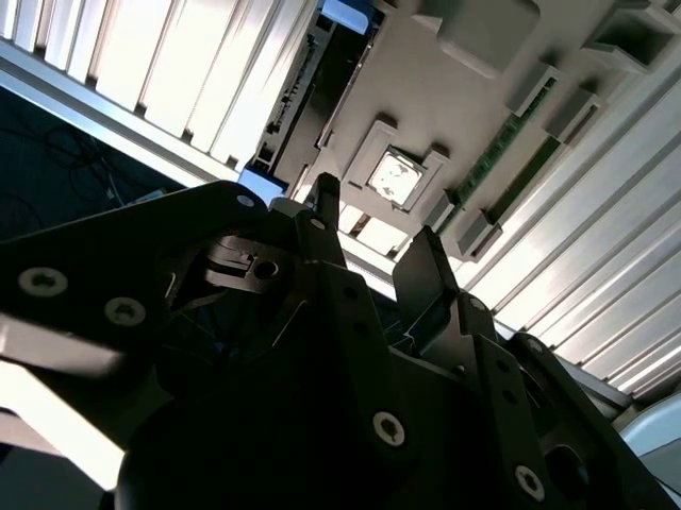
[INFO] viewer distance to the spot at (181, 179): 35 centimetres
[INFO] the spot at (96, 106) camera depth: 33 centimetres
[INFO] the spot at (531, 199) or the spot at (432, 65) in front: The spot at (432, 65)
[INFO] the spot at (414, 224) z distance from camera: 35 centimetres
[INFO] real distance the spot at (572, 168) to the spot at (432, 65): 14 centimetres
